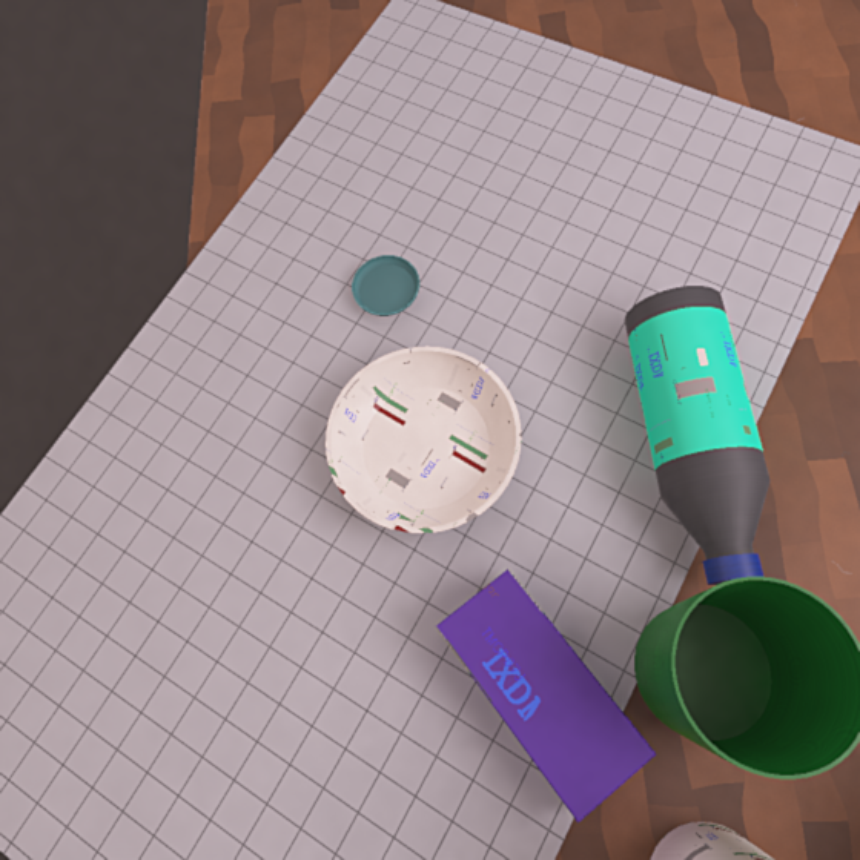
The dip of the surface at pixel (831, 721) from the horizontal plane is 88°.
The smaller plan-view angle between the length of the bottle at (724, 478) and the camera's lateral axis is 85°.
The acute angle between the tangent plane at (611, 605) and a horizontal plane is 0°.
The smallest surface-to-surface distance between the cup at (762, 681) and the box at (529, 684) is 1.5 cm.
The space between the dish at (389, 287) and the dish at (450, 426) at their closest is 4.3 cm.
